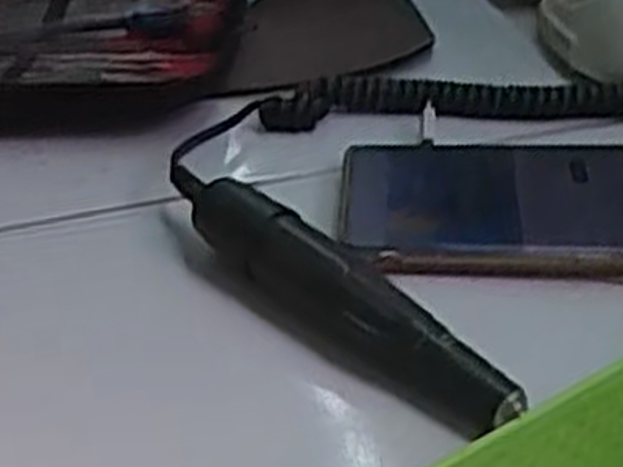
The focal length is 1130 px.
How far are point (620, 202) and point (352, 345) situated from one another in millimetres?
127

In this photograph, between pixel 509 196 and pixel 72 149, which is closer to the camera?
pixel 509 196

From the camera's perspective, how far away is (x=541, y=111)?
0.501m

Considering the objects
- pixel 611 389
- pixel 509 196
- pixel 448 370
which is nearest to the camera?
pixel 611 389

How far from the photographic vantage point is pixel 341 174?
1.554ft

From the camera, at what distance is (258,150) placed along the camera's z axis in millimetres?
498

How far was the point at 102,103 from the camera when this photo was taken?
1.646 feet

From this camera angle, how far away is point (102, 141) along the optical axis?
0.505 m

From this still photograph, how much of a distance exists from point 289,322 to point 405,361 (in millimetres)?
51

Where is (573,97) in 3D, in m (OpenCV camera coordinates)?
(0.115, -0.060, 0.503)

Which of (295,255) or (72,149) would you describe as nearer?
(295,255)

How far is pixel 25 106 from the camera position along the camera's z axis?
1.635 ft

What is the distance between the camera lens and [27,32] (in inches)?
22.35

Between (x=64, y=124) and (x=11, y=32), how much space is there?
94mm

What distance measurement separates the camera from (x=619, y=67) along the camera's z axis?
20.42 inches

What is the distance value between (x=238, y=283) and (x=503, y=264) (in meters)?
0.097

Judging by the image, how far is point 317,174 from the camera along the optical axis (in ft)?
1.581

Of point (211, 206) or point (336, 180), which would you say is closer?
point (211, 206)

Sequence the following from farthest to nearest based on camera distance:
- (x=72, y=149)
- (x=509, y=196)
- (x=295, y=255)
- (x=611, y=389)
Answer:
1. (x=72, y=149)
2. (x=509, y=196)
3. (x=295, y=255)
4. (x=611, y=389)

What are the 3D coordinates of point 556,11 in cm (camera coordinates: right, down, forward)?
(11.7, -10.6, 54.4)

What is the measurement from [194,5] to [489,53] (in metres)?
0.162

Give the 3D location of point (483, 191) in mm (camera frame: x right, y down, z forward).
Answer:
(66, -16, 441)

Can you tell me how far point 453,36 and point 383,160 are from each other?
0.556ft
